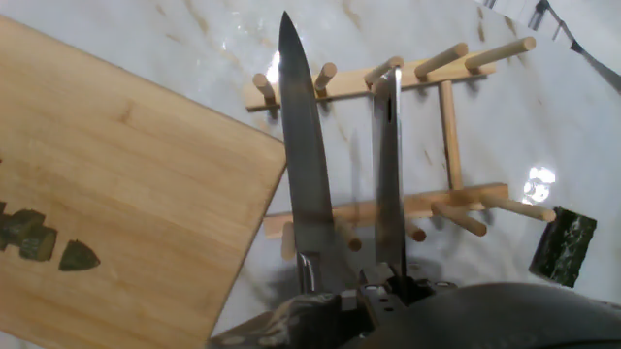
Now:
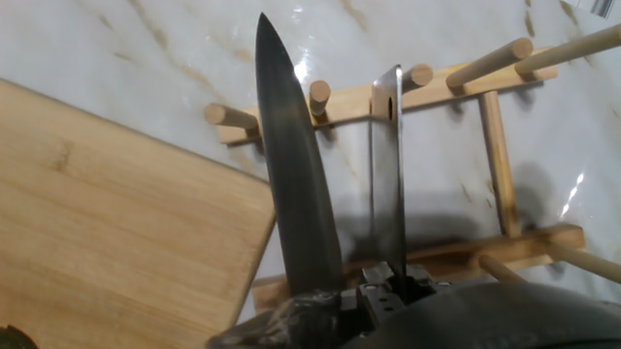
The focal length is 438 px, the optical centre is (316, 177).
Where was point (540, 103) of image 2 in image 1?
[484, 92]
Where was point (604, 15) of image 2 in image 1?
[536, 29]
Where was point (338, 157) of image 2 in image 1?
[333, 125]
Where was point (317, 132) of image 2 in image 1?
[318, 104]
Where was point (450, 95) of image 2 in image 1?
[417, 82]
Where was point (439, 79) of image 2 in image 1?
[409, 69]
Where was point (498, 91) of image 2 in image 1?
[452, 81]
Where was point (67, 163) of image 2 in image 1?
[129, 117]
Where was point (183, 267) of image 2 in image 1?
[215, 200]
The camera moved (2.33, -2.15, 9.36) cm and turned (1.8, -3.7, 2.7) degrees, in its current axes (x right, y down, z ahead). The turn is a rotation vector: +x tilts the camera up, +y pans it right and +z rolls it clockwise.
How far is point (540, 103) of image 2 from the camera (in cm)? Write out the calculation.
In image 1: (484, 92)
Lens distortion: small
With the camera's turn undone = (484, 92) rotated by (-1.8, 3.7, -2.7) degrees = (512, 95)
Disparity in x = 512 - 540 = -28 px
Pixels from centre = 512 - 316 = 196 px
Depth = (focal length * move right - pixels from centre * move ahead) / disparity = (438 * 2.33 - 196 * 9.36) / (-28) = (1020.54 - 1834.56) / (-28) = -814.02 / (-28) = 29.1 cm
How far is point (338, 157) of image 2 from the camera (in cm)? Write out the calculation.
In image 1: (333, 125)
Lens distortion: small
With the camera's turn undone = (333, 125) rotated by (-1.8, 3.7, -2.7) degrees = (359, 137)
Disparity in x = 359 - 338 = 21 px
Pixels from centre = 359 - 316 = 43 px
Depth = (focal length * move right - pixels from centre * move ahead) / disparity = (438 * 2.33 - 43 * 9.36) / 21 = (1020.54 - 402.48) / 21 = 618.06 / 21 = 29.4 cm
